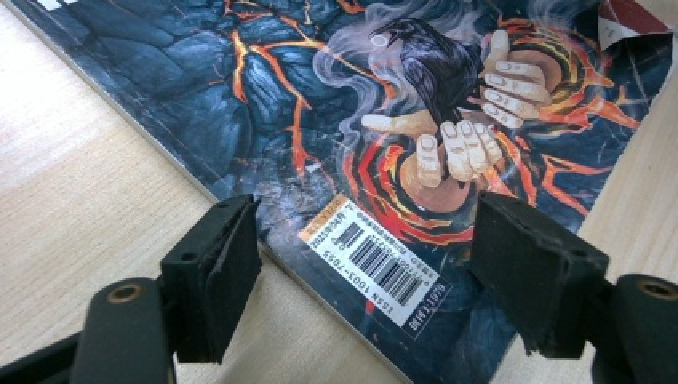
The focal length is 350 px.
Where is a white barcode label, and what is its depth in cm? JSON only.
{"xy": [389, 276], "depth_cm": 9.3}
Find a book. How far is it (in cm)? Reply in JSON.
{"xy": [267, 90], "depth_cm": 13.0}
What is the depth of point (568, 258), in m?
0.062
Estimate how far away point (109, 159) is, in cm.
12.2
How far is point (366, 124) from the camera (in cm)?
11.7
